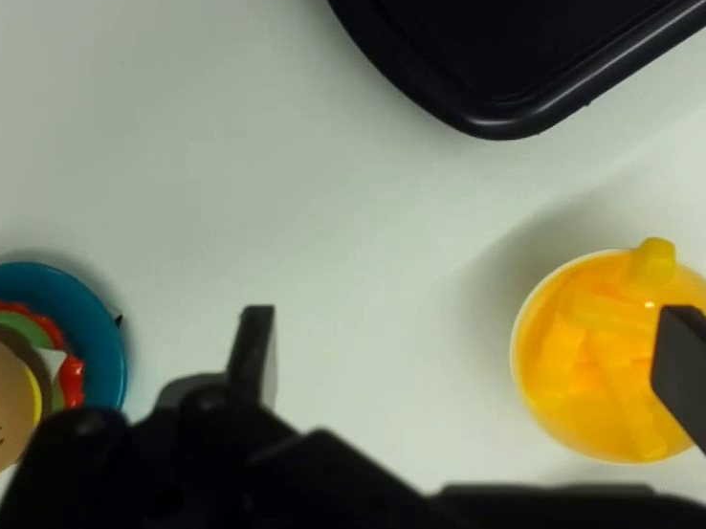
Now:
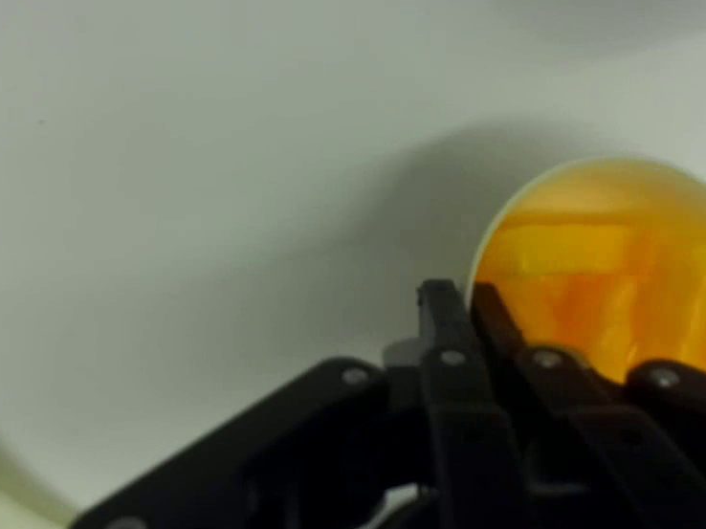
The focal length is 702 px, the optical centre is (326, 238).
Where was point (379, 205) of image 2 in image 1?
[455, 325]
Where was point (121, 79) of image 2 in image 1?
[270, 301]
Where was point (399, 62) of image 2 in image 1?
[435, 232]
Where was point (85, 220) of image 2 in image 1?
[281, 391]
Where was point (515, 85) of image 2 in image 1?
[516, 221]
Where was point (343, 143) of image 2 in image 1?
[419, 295]
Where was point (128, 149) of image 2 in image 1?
[290, 341]
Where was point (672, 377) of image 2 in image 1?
on the gripper
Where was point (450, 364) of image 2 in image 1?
on the gripper
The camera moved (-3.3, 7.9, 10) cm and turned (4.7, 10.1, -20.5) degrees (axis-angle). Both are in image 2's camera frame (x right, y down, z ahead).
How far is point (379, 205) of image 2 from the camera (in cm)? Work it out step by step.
Match in image 1: (455, 325)
Lens distortion: small
With the camera's turn undone = (455, 325) rotated by (-4.7, -10.1, 20.5) degrees = (285, 400)
Shift in y = 400 - 205 = 195 px
Pixels from centre = 400 - 238 = 162 px
Depth = (focal length * move down - pixels from centre * move ahead) / shift = (702 * 7.9 - 162 * 10) / 195 = (5545.8 - 1620) / 195 = 3925.8 / 195 = 20.1 cm
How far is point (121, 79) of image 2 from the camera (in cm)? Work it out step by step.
Match in image 1: (270, 301)
Lens distortion: small
With the camera's turn undone = (270, 301) rotated by (-4.7, -10.1, 20.5) degrees = (114, 314)
Shift in y = 314 - 79 = 235 px
Pixels from centre = 314 - 238 = 76 px
Depth = (focal length * move down - pixels from centre * move ahead) / shift = (702 * 7.9 - 76 * 10) / 235 = (5545.8 - 760) / 235 = 4785.8 / 235 = 20.4 cm
